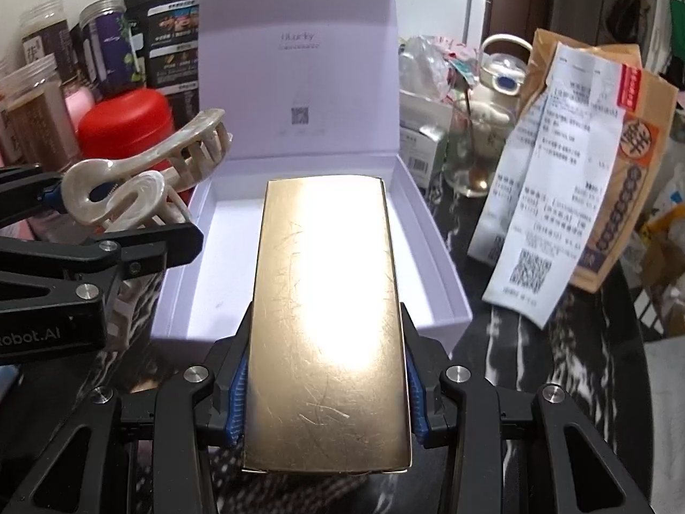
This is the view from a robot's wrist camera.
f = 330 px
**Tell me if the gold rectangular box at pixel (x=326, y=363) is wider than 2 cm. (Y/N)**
Y

